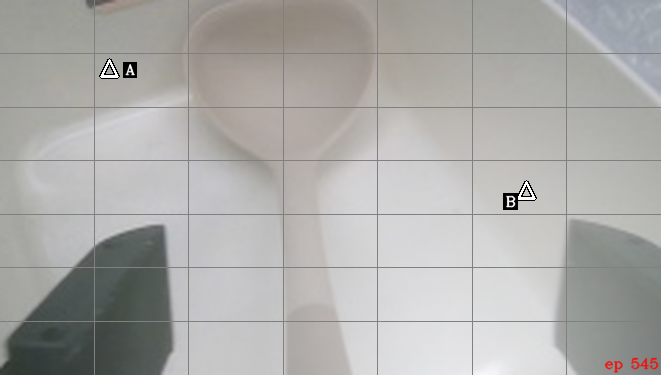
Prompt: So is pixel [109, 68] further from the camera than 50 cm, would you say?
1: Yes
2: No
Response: 2

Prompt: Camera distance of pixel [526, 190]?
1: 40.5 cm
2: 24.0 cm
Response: 2

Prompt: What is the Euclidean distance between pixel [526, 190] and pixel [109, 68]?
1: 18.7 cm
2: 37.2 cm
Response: 1

